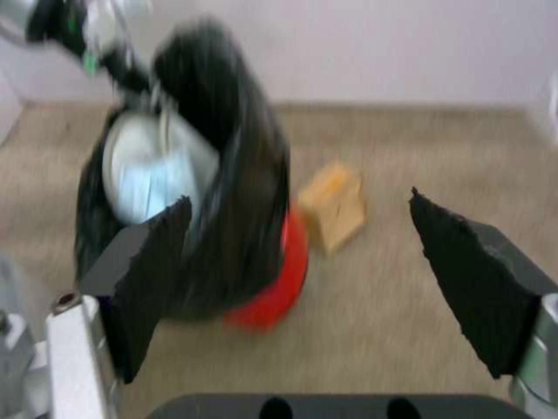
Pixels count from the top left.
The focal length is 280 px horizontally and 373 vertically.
Which of pixel column 357, row 28 and pixel column 436, row 322 is the camera farther from?
pixel column 357, row 28
What is the depth value of pixel column 40, row 217 in inches?
24.9
What's the difference between how far pixel column 58, row 132 is and how far pixel column 451, row 284 is from the camera in inches?
26.5
